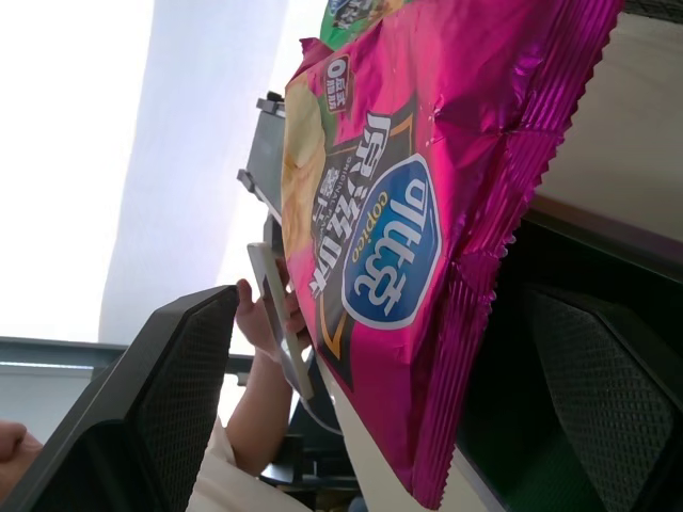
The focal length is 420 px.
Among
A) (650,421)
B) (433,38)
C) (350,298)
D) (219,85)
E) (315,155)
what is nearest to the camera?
(650,421)

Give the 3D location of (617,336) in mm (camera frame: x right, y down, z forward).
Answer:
(47, 13, 70)

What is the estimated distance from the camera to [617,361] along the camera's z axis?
0.225 ft

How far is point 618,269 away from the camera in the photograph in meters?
0.094

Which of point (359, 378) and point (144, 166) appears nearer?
point (359, 378)

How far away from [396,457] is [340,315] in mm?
39

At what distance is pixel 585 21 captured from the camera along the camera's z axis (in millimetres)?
69

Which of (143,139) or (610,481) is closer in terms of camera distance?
(610,481)

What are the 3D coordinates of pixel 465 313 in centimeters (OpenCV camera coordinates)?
(2.4, 1.0, 7.9)

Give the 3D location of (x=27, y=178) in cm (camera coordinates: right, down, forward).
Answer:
(-59.0, -15.4, 79.5)

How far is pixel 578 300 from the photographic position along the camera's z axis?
8.0cm

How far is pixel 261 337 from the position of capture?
548mm

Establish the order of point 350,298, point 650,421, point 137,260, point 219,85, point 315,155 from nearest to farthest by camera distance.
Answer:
1. point 650,421
2. point 350,298
3. point 315,155
4. point 219,85
5. point 137,260

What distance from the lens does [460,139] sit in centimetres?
7.8

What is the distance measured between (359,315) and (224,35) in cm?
77.5

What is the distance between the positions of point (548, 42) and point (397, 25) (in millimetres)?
57

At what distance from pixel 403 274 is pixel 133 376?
0.178ft

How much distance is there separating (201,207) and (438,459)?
0.875 meters

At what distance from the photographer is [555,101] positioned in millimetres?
72

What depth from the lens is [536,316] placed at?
88 millimetres

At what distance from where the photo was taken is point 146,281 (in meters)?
0.949

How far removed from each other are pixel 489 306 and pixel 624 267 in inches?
1.56

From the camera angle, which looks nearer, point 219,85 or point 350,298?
point 350,298
